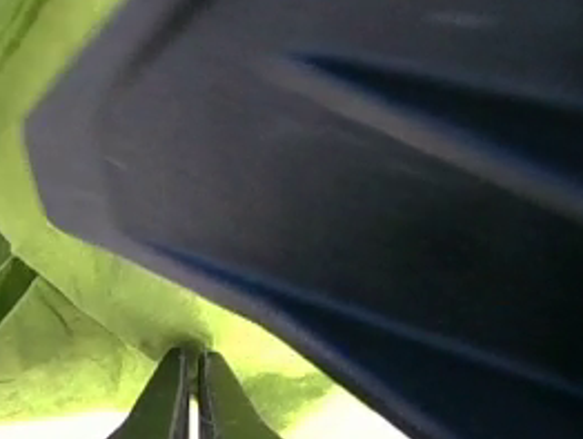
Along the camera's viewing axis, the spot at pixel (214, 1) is 5.7 cm out.
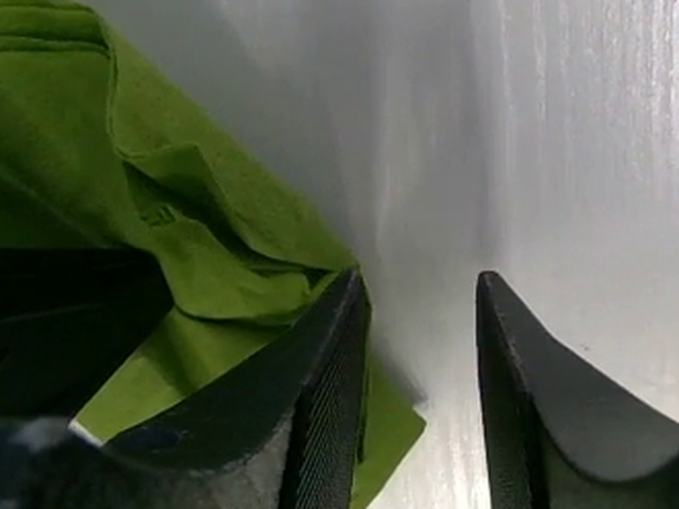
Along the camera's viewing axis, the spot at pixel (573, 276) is 15.3 cm out.
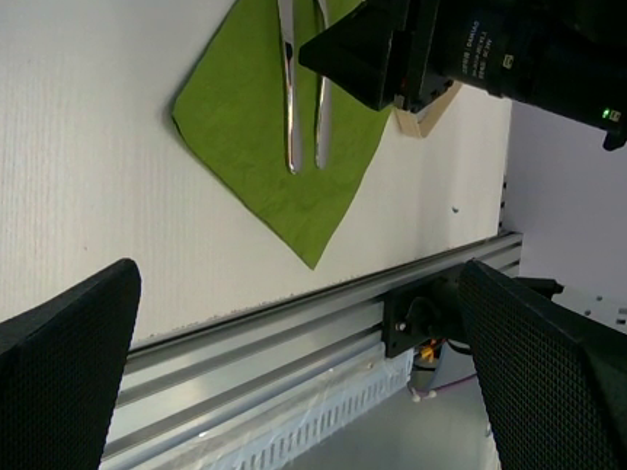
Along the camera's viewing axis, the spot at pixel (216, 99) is 35.5 cm out.
